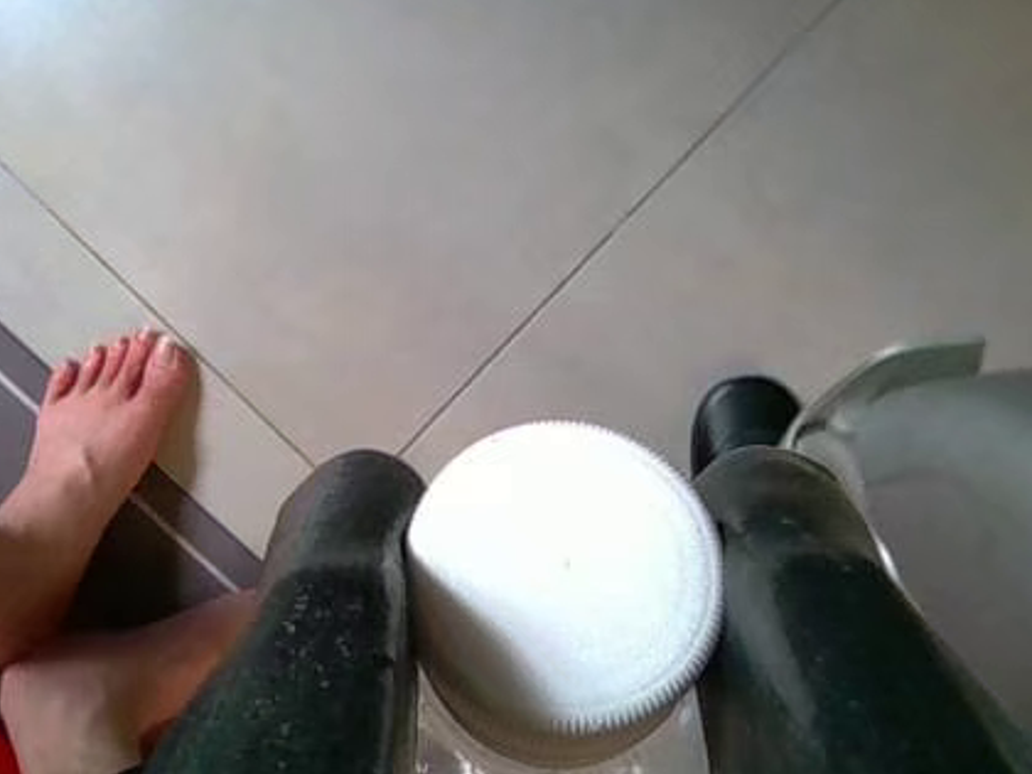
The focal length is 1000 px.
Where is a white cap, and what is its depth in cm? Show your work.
Location: (566, 576)
Edge pixels: (552, 424), (583, 762)
Span in the image = √((583 - 552)² + (762 - 424)²) = 339 px
Actual span ≈ 2.8 cm
Depth = focal length · actual span / span in the image = 1000 · 2.8 / 339 = 8.3 cm
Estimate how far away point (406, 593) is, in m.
0.083
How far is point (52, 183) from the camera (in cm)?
66.2
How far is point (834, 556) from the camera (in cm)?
7.6
